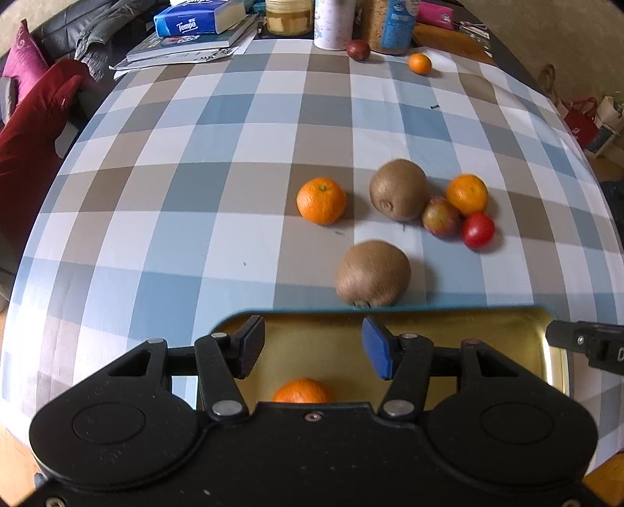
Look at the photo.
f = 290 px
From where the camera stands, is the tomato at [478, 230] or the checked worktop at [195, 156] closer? The tomato is nearer.
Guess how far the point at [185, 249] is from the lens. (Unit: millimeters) 251 mm.
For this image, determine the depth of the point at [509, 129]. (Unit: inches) Its depth is about 13.7 in.
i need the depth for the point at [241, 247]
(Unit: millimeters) Looks like 254 mm.
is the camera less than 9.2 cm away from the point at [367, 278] No.
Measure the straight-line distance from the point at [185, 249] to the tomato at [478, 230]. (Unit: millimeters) My estimate is 271 mm.
